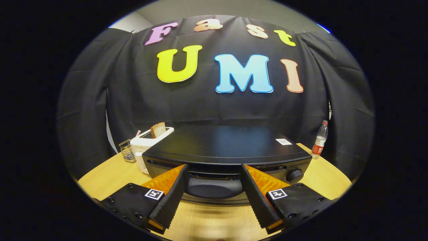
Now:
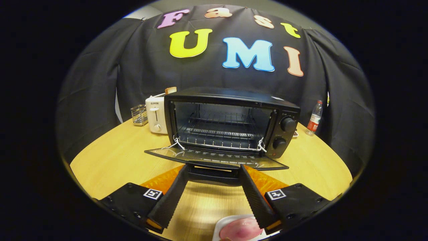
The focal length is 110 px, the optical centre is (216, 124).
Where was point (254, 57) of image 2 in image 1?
[250, 76]
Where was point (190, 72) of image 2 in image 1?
[181, 99]
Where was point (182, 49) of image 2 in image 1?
[170, 72]
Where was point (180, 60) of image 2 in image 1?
[168, 85]
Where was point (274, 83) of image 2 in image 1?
[274, 105]
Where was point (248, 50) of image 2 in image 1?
[243, 68]
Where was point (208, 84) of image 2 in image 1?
[201, 113]
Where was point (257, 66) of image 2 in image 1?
[254, 88]
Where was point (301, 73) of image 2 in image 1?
[301, 89]
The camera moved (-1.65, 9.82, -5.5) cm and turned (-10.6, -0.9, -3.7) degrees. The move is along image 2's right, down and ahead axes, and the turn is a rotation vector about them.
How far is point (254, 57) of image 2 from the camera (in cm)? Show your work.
Same point in image 1: (250, 76)
Lens distortion: too large to triangulate
Estimated depth: about 55.0 cm
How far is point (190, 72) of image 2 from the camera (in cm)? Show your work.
Same point in image 1: (181, 99)
Lens distortion: too large to triangulate
Estimated depth: about 60.8 cm
